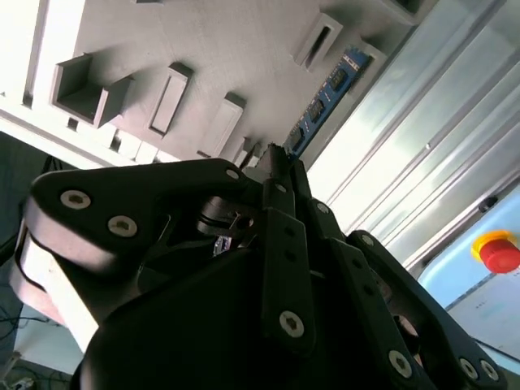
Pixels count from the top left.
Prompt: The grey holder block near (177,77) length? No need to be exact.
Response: Estimated 2 inches.

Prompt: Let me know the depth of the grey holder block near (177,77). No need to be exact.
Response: Roughly 9 inches from the viewpoint.

